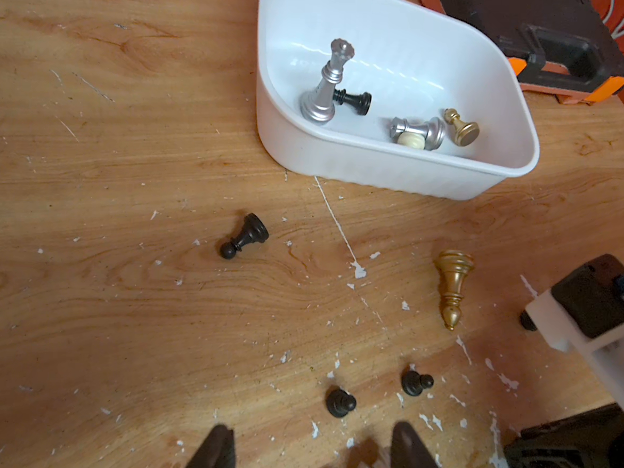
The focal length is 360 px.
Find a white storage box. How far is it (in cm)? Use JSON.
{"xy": [427, 64], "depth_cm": 37.0}
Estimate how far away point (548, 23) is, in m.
0.427
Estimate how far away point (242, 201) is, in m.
0.265
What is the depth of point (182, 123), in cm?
27.4
